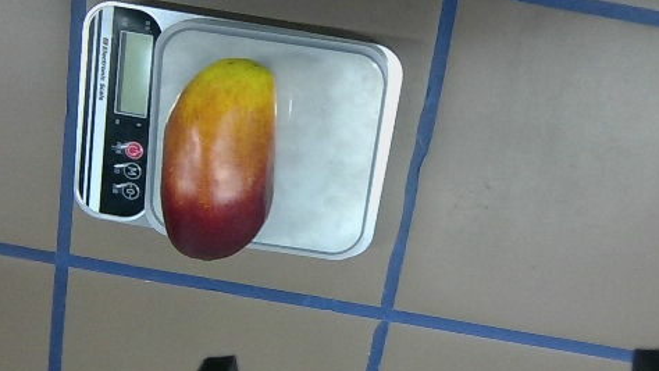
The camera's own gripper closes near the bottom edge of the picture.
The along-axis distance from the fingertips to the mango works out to 207 mm.
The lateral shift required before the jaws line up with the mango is 106 mm left.
